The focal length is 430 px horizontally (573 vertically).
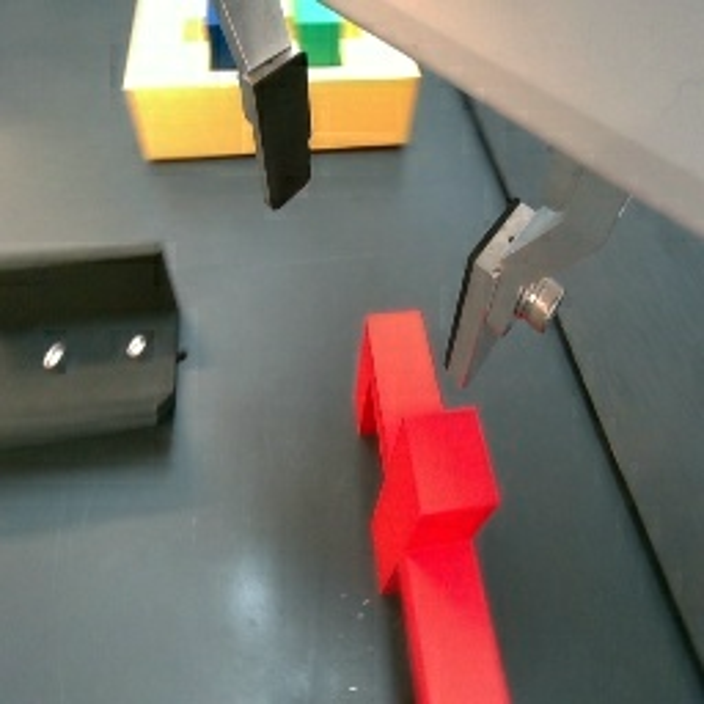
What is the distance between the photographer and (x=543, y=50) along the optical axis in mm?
60

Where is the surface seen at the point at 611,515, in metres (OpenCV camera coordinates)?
(0.164, 0.076, 0.261)

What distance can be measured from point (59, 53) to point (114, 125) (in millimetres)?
112

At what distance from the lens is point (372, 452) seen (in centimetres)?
26.8

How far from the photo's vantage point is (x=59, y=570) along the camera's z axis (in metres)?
0.226

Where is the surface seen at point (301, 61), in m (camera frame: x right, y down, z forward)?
(-0.015, -0.078, 0.153)

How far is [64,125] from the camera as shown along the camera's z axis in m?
0.380

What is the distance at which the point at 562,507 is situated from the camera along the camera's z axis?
0.856ft

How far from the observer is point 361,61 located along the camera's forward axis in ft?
1.175

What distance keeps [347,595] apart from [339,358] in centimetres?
11.5

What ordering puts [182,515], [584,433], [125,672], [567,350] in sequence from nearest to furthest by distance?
[125,672]
[182,515]
[584,433]
[567,350]

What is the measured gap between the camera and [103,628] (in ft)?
0.709

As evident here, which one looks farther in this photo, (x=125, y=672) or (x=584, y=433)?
(x=584, y=433)

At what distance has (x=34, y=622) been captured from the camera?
8.48 inches

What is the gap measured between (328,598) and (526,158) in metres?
0.309

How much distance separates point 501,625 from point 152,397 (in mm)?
224

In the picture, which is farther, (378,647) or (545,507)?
(545,507)

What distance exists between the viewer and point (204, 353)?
290mm

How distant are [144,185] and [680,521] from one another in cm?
41.3

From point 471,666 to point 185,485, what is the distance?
0.559 ft

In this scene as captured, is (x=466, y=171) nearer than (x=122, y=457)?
No

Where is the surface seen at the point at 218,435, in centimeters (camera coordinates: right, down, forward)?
(-7.8, 3.9, 26.6)

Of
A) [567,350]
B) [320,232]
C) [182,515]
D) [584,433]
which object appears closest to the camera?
[182,515]
